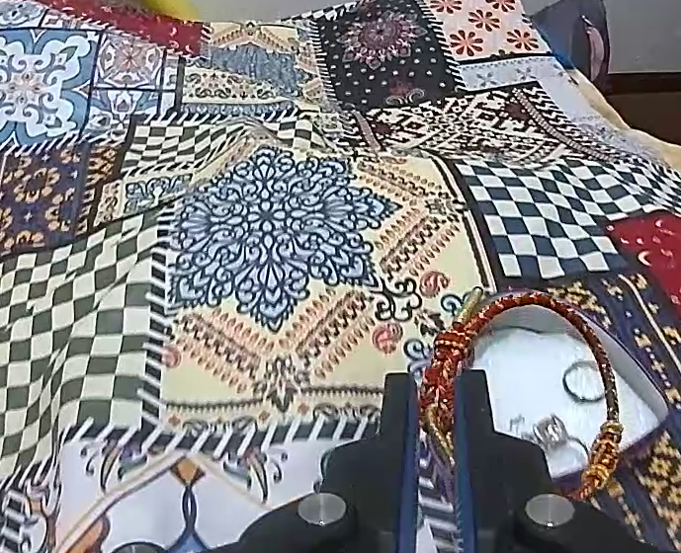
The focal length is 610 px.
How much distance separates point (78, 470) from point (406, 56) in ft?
1.882

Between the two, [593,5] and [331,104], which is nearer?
[331,104]

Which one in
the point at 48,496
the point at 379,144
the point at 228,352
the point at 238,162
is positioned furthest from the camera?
the point at 379,144

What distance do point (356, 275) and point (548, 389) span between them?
0.111 m

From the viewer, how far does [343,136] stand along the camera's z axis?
1.805 feet

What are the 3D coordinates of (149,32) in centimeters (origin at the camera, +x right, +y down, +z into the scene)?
(-22.4, -26.8, 62.5)

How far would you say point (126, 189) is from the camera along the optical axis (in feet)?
1.370

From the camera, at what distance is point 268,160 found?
0.367 m

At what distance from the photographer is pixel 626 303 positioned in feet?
0.979

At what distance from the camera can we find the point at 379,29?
68.5cm

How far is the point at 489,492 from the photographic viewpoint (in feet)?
0.279

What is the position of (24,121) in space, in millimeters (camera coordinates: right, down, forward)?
(-285, -129, 474)

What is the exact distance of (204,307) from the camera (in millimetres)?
297

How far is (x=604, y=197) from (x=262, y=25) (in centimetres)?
50.2

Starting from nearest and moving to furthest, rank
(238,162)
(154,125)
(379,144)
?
(238,162), (154,125), (379,144)

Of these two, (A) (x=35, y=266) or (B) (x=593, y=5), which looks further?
(B) (x=593, y=5)

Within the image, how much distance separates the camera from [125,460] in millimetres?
225

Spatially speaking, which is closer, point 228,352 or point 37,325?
point 228,352

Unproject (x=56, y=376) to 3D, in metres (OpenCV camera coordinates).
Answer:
(-0.138, 0.049, 0.268)

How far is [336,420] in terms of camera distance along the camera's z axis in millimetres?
253

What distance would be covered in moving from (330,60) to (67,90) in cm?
31.4

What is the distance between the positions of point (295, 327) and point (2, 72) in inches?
16.20

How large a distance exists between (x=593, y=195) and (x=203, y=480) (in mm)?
315
